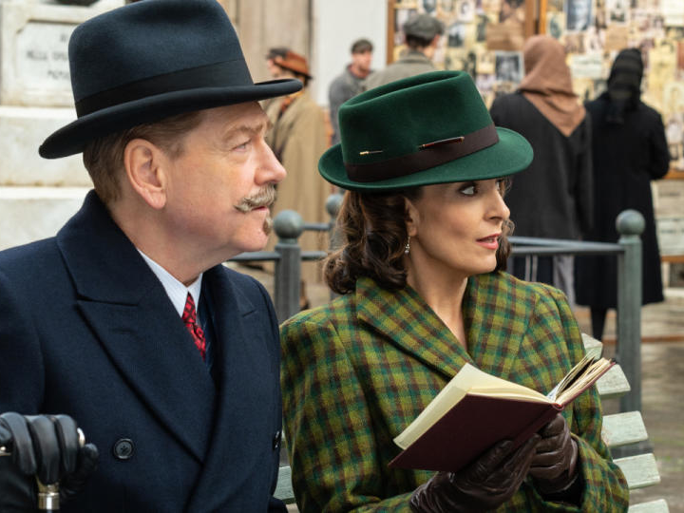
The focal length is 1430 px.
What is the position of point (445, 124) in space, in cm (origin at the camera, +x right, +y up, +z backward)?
(22, 28, -303)

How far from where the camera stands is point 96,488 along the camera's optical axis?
230 cm

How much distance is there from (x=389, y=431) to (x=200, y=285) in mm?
533

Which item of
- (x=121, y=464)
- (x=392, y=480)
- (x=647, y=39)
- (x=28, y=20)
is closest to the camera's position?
(x=121, y=464)

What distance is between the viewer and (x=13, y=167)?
6065 mm

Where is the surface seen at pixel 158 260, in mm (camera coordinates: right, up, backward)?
(-319, -7, -2485)

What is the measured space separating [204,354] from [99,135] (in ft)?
1.46

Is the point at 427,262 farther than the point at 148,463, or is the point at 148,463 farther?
the point at 427,262

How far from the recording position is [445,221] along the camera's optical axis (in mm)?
3026

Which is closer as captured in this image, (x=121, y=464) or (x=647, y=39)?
(x=121, y=464)

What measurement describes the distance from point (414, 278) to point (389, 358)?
0.78 feet

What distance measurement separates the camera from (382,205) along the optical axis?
308 cm

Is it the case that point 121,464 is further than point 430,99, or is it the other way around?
point 430,99

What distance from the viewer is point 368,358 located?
9.70 ft

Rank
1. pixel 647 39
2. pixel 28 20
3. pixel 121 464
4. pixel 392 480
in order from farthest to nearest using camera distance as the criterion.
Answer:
pixel 647 39, pixel 28 20, pixel 392 480, pixel 121 464

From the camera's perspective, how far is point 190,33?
2.46 meters

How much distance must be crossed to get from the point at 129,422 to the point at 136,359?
0.11 m

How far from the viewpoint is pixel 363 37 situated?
1337 cm

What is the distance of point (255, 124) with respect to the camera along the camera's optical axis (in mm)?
2471

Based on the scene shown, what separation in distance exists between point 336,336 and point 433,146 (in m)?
0.45

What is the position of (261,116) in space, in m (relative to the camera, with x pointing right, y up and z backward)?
(-0.14, 0.25, -2.50)

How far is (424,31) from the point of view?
945 centimetres

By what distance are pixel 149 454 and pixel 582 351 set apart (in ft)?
3.93
